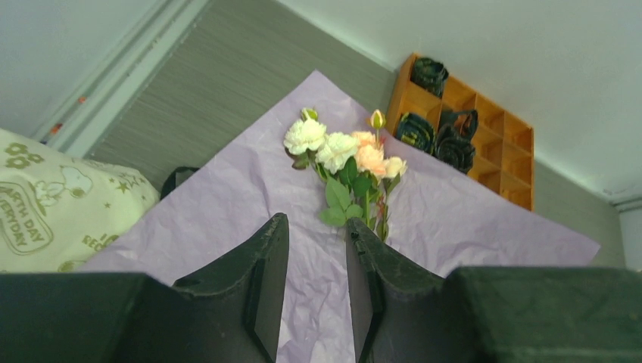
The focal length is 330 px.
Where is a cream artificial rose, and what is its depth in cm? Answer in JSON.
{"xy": [306, 132], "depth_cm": 51.6}
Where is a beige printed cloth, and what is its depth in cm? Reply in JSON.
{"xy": [74, 200], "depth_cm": 31.6}
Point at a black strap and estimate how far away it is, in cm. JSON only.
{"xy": [168, 188], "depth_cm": 41.7}
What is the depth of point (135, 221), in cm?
35.9
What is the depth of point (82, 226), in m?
0.319
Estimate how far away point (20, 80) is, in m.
0.391
